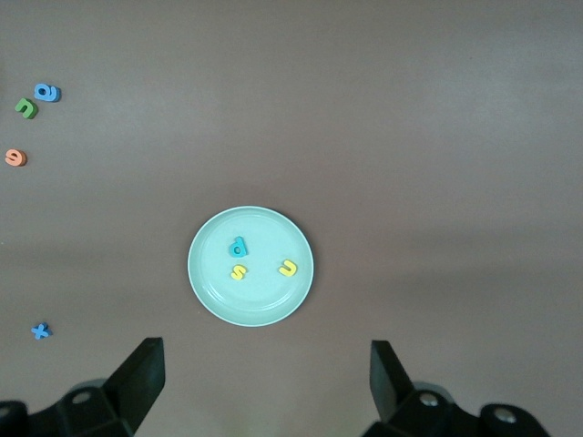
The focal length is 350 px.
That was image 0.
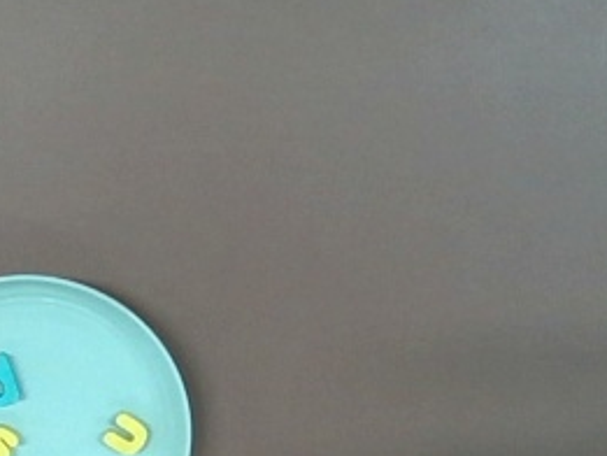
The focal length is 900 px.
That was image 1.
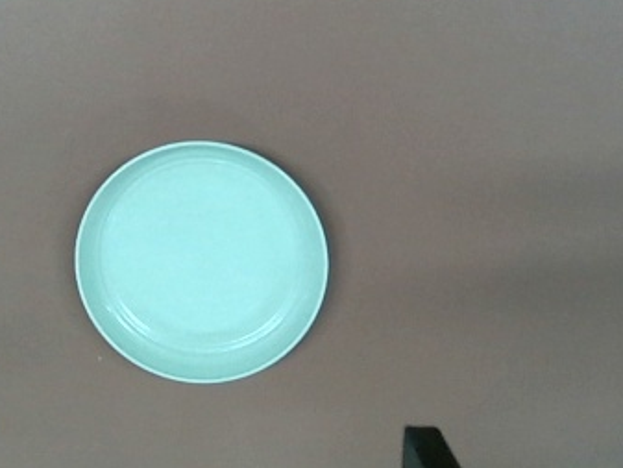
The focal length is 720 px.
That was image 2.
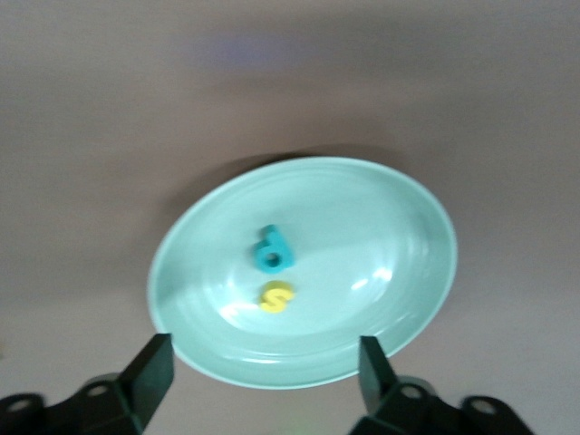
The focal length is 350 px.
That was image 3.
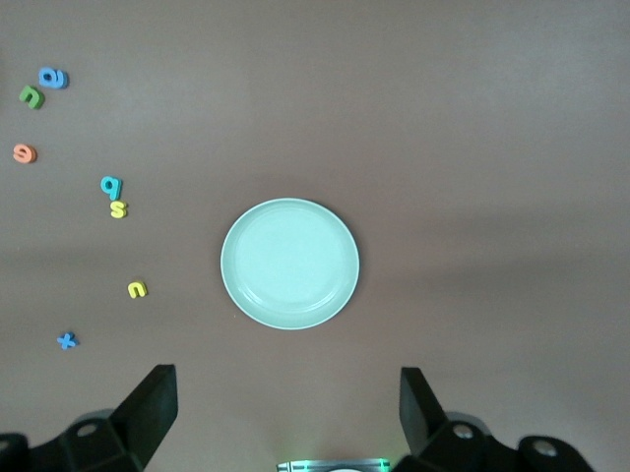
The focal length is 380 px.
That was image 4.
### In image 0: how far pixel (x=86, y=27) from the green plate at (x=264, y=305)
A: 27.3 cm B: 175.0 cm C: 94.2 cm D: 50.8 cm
D: 50.8 cm

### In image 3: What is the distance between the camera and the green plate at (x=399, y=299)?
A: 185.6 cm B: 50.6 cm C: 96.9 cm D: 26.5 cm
D: 26.5 cm

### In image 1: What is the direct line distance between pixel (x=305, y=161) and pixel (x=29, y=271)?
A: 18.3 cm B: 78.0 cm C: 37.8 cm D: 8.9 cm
A: 18.3 cm

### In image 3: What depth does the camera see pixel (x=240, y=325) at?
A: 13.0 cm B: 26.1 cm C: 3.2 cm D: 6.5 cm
B: 26.1 cm

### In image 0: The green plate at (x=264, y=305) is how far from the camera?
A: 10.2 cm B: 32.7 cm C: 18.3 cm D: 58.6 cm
D: 58.6 cm

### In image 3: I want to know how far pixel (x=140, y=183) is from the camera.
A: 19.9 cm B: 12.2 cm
A: 19.9 cm

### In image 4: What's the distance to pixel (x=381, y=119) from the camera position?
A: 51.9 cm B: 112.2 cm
A: 51.9 cm

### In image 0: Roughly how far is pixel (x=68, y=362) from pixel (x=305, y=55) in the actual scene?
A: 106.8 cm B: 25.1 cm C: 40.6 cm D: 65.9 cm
D: 65.9 cm

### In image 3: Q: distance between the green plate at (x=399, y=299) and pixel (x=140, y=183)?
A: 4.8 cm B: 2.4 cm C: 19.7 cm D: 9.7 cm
C: 19.7 cm

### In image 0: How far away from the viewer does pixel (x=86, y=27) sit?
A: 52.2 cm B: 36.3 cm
A: 52.2 cm

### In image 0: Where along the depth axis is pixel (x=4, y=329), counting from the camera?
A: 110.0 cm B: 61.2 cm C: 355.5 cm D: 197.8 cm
B: 61.2 cm

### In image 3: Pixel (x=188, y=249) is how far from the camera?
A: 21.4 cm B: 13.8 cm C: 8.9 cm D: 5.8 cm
A: 21.4 cm

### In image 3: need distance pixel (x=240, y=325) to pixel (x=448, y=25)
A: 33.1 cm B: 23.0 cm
B: 23.0 cm

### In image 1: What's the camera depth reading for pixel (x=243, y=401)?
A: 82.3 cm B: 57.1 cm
B: 57.1 cm

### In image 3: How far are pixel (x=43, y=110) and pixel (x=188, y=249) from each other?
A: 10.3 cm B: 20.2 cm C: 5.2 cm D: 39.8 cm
A: 10.3 cm

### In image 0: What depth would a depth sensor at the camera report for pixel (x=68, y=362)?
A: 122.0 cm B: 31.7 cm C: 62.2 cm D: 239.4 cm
C: 62.2 cm

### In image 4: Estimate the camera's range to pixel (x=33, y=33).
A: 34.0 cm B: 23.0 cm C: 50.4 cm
C: 50.4 cm

